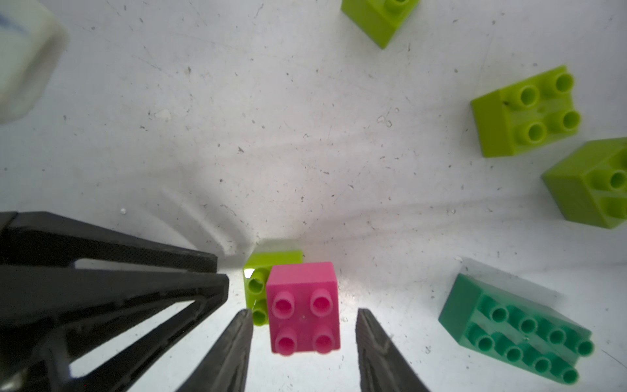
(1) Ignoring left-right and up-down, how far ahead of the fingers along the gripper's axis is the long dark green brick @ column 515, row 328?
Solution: 0.4 in
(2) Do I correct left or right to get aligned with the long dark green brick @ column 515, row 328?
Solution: right
